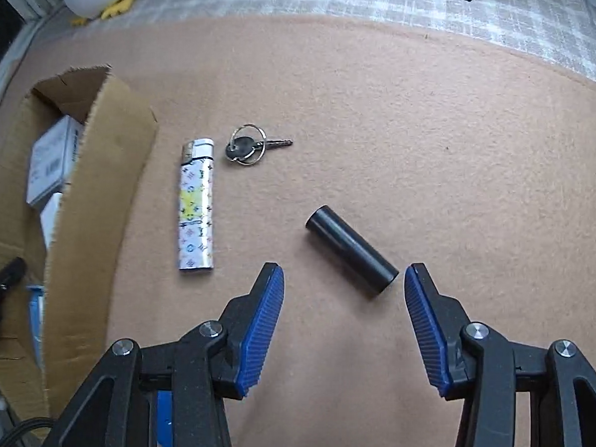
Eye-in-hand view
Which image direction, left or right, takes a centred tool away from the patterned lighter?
right
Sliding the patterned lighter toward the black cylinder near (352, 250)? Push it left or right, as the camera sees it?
right
